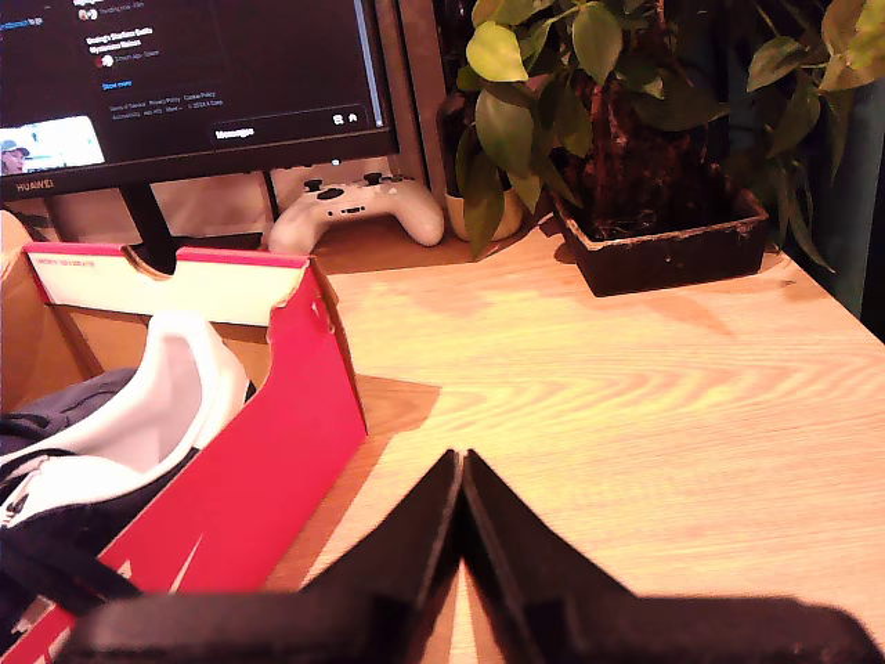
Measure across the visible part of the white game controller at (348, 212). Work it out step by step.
Real span ≈ 14.4 cm
Opposite edges: (280, 216), (439, 207)
Span in the image = √((439 − 280)² + (216 − 207)²) = 159 px
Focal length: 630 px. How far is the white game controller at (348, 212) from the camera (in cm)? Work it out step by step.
Depth = focal length × real span ÷ span in the image = 630 × 14.4 ÷ 159 = 57.1 cm
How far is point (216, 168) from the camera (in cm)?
45.3
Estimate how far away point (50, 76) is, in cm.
43.6
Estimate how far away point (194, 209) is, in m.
0.641
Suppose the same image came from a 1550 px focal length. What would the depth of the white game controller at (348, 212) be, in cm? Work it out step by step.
Depth = focal length × real span ÷ span in the image = 1550 × 14.4 ÷ 159 = 140.4 cm
